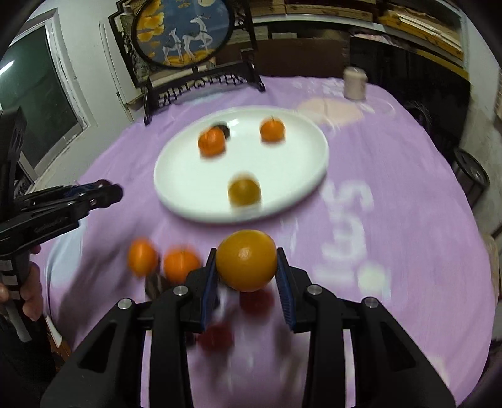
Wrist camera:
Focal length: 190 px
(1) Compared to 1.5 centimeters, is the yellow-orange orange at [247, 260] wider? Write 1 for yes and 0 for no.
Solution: 1
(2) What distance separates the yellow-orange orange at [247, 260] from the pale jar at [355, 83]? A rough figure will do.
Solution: Roughly 52 centimeters
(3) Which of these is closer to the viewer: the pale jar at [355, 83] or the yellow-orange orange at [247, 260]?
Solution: The yellow-orange orange
